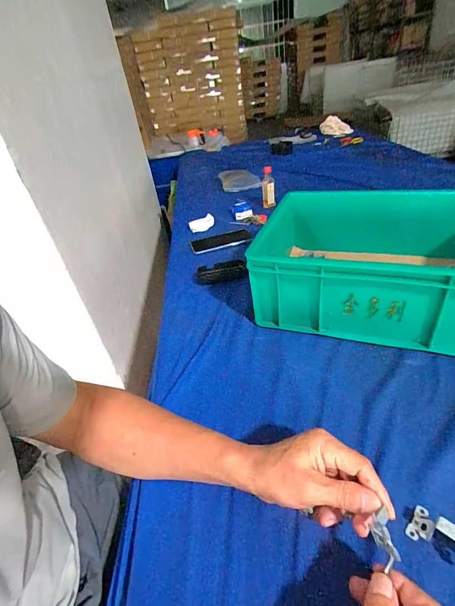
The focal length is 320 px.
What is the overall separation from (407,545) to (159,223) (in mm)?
1602

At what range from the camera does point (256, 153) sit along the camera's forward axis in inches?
62.20

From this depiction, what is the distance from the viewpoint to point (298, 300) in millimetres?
523

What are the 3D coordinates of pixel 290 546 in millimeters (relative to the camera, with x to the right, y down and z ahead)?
(64, 249, 331)

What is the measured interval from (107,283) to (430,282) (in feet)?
3.369

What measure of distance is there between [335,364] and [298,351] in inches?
2.38

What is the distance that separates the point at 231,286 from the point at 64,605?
1.704 ft

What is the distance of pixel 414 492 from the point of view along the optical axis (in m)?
0.339

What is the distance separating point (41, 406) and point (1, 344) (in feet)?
0.267

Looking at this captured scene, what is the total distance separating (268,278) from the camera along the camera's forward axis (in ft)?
1.707

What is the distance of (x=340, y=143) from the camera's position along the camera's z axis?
5.202 feet

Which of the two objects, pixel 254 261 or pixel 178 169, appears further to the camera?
pixel 178 169

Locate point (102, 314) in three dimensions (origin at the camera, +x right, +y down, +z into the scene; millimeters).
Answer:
(-432, 41, 1120)

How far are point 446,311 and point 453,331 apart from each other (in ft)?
0.120

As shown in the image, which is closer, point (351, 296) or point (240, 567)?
point (240, 567)

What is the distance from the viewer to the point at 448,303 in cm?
42.9

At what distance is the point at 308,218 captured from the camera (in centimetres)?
69.0

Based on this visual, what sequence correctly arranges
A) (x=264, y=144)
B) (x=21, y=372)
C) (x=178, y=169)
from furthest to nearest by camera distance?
(x=178, y=169)
(x=264, y=144)
(x=21, y=372)

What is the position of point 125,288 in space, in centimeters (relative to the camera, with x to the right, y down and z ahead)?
(-40.4, -5.6, 127.9)

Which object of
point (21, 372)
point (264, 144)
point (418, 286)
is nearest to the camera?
point (21, 372)

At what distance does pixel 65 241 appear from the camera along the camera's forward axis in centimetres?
101.2

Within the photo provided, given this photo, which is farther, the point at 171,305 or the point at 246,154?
the point at 246,154

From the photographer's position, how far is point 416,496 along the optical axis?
33.6 cm
